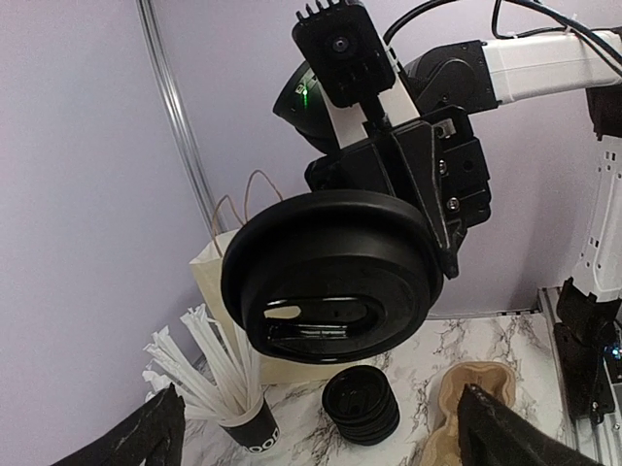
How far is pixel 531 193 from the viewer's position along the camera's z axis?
0.501 metres

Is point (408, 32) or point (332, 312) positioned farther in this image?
point (408, 32)

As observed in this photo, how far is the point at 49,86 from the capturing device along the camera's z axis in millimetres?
437

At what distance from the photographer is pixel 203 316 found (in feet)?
1.399

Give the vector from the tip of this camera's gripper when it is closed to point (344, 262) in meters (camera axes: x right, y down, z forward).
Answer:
(0.007, -0.046, 0.004)

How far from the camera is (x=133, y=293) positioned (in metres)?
0.595

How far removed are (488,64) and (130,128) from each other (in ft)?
2.268

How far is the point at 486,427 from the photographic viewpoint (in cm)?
7.1

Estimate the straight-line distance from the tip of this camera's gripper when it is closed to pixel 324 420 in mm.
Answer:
427

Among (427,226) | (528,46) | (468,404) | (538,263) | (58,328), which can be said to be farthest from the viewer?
(538,263)

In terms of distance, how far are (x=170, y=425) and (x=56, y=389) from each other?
22.34 inches

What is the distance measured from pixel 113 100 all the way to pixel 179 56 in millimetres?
202

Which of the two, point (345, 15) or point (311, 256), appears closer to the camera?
point (311, 256)

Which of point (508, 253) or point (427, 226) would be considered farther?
point (508, 253)

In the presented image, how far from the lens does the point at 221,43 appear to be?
0.614m

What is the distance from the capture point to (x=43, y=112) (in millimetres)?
432

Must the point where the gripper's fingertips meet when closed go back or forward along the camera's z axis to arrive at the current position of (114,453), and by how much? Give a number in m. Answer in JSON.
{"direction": "back", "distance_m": 0.038}

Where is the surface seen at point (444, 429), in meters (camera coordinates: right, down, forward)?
(0.156, 0.232, 0.335)

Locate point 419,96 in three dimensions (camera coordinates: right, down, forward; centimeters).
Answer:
(7.2, -10.1, 20.9)

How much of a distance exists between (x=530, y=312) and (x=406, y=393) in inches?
12.04

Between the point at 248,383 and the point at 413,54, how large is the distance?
58.4 centimetres

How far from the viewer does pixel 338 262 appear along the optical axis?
9.7cm

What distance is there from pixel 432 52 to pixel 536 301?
584 millimetres

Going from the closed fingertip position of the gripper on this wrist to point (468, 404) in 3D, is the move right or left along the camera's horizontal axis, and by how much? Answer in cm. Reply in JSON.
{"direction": "right", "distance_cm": 4.5}

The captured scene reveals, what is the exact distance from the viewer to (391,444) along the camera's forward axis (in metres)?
0.382

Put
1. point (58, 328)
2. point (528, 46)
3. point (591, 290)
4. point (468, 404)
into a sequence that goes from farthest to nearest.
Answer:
point (58, 328) → point (591, 290) → point (528, 46) → point (468, 404)

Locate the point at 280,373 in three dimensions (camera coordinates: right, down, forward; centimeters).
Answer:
(-6.5, 23.6, 54.7)
